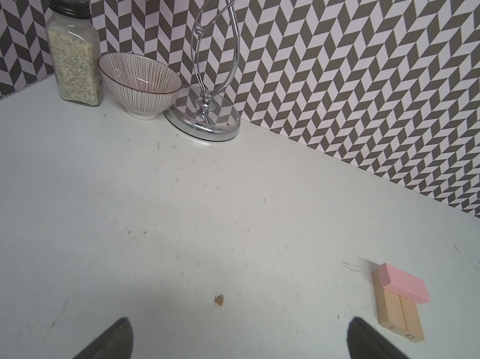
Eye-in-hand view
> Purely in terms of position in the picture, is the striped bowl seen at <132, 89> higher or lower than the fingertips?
Higher.
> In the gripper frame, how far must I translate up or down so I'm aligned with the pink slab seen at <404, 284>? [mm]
Down by 129mm.
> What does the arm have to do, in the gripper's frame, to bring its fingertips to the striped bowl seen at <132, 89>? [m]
Left by 0.135m; up by 0.086m; forward by 0.270m.
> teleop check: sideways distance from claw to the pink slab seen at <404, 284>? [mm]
Right by 225mm.
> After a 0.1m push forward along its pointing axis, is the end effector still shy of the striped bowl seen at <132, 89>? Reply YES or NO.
YES.
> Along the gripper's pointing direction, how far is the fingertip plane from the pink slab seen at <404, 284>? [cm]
Roughly 14.7cm.
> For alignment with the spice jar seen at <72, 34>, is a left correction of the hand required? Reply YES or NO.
YES.
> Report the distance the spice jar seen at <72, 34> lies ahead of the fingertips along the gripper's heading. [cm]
Roughly 27.0cm.
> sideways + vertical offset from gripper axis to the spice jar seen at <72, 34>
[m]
Left by 0.198m; up by 0.143m.
